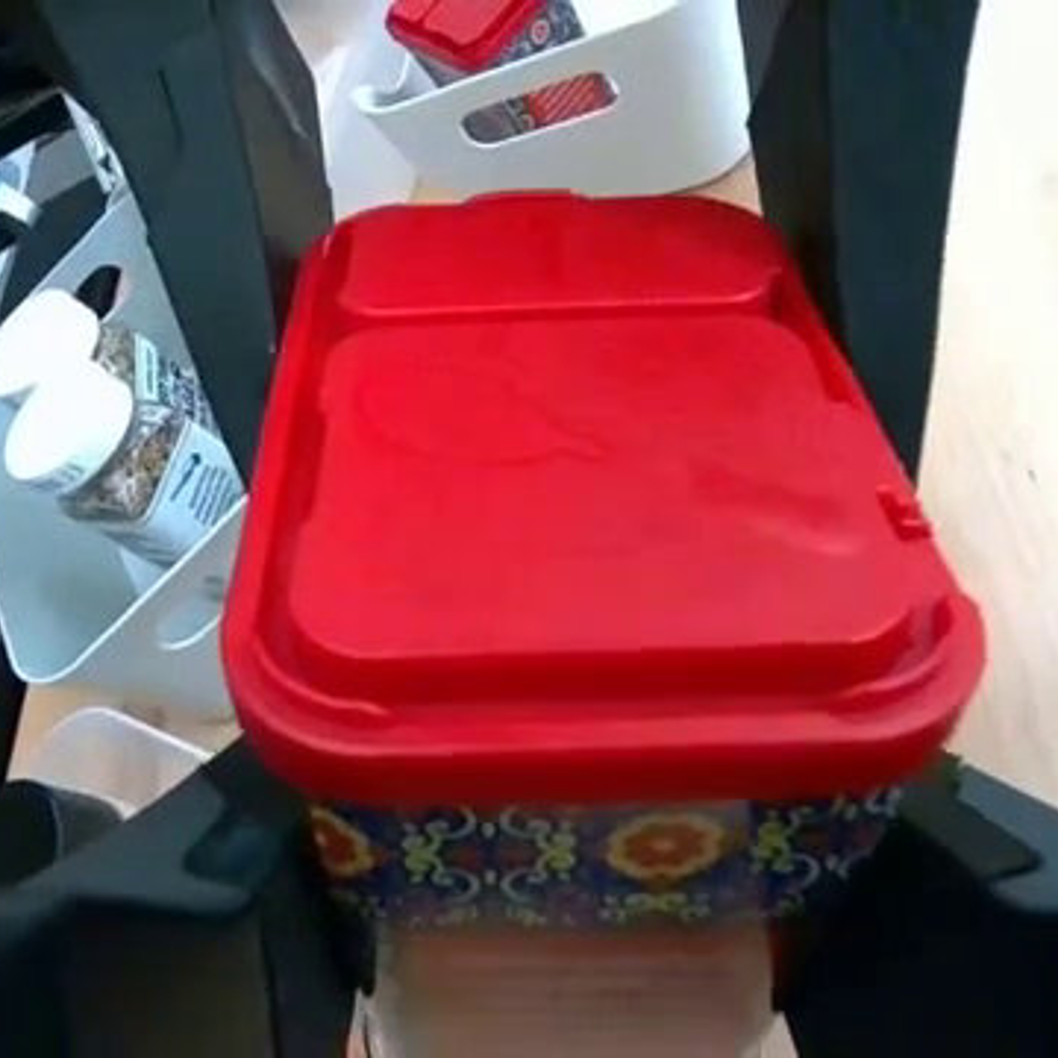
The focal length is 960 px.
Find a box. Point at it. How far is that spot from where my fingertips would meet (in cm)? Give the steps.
Where the fingertips would meet: at (540, 690), depth ≈ 10.9 cm
Box: at (606, 621), depth ≈ 5.6 cm
Forward = object depth - fingertip depth = 5.6 - 10.9 = -5.3 cm
Right of the fingertips ≈ -0.1 cm
Down from the fingertips ≈ -1.3 cm
Total distance = sqrt(forward^2 + right^2 + down^2) = sqrt((-5.3)^2 + (-0.1)^2 + (-1.3)^2) = 5.5 cm
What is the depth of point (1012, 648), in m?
0.24
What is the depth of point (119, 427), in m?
0.31
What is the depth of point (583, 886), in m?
0.07
